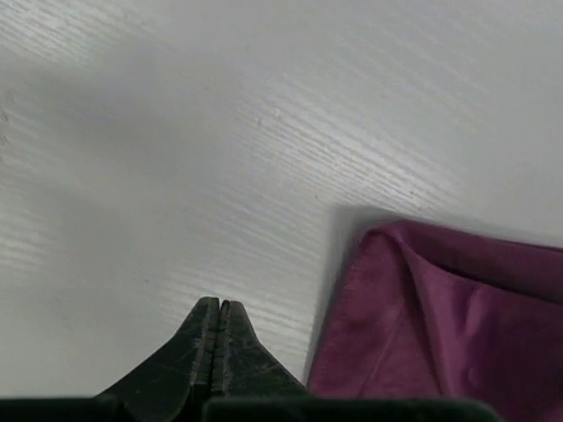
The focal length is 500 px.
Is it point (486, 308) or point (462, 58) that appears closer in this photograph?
point (462, 58)

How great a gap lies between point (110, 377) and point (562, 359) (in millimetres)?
263

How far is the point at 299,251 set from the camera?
236 millimetres

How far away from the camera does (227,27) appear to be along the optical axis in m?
0.20

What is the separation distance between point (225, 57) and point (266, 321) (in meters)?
0.12

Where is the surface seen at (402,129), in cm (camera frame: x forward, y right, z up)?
(23.7, 5.5, 3.7)

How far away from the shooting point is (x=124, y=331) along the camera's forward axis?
21.8cm

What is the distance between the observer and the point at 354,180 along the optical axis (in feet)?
0.77

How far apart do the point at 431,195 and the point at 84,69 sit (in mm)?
168

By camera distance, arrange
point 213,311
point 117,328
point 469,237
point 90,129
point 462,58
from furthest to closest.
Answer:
point 469,237 → point 462,58 → point 117,328 → point 90,129 → point 213,311

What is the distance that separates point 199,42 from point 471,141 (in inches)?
5.42

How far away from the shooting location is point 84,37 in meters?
0.19

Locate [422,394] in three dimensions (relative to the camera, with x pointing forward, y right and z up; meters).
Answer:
(0.280, 0.080, -0.104)

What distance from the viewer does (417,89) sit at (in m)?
0.23

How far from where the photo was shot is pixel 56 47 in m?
0.18

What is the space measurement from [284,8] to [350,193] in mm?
85

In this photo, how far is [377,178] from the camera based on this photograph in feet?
0.79

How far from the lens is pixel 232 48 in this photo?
204mm

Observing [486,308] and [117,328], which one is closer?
[117,328]

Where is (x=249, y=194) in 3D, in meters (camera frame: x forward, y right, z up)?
(0.221, -0.015, 0.007)

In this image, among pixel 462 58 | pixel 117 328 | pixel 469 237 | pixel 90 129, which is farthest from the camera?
pixel 469 237

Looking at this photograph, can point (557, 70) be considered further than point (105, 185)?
Yes

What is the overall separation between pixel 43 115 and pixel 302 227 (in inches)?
4.71
